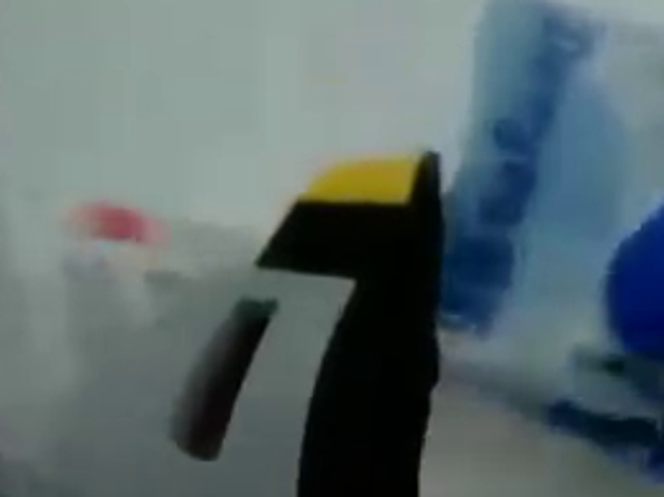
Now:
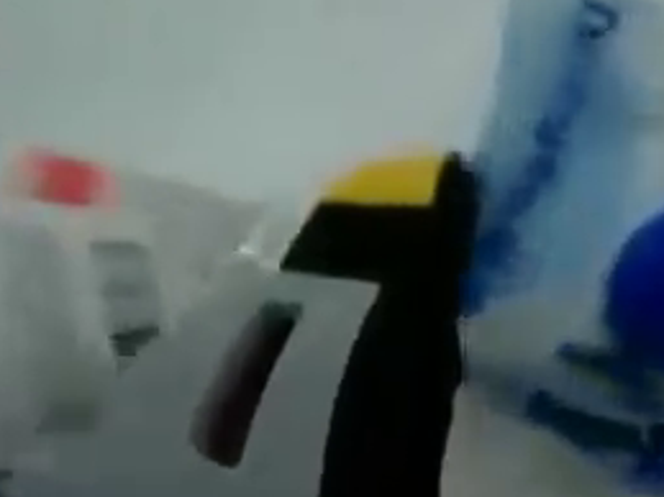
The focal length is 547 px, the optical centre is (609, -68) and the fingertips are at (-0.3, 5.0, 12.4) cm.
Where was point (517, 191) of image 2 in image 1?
[503, 205]
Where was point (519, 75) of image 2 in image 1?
[495, 101]
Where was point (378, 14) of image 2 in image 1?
[360, 53]
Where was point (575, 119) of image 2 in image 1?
[556, 137]
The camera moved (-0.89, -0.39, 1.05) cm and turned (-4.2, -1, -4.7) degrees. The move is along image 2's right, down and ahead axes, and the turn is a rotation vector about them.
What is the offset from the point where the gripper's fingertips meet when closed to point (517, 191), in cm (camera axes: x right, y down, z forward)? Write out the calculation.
Same point in image 1: (503, 205)
Lens distortion: too large to triangulate
Depth by eye ≈ 12.1 cm
Right of the camera ≈ -2.2 cm
Down from the camera ≈ 6.3 cm
From the fingertips = (right, down, depth) - fingertips = (-2.2, 6.3, 12.1) - (-0.3, 5.0, 12.4) = (-1.9, 1.3, -0.3) cm
Between the fingers? maybe
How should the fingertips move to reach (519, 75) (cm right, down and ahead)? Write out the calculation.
Same point in image 1: (495, 101)
Lens distortion: too large to triangulate
Depth by eye ≈ 13.8 cm
Right of the camera ≈ -2.4 cm
Down from the camera ≈ 3.7 cm
From the fingertips = (right, down, depth) - fingertips = (-2.4, 3.7, 13.8) - (-0.3, 5.0, 12.4) = (-2.1, -1.3, 1.4) cm
Between the fingers? maybe
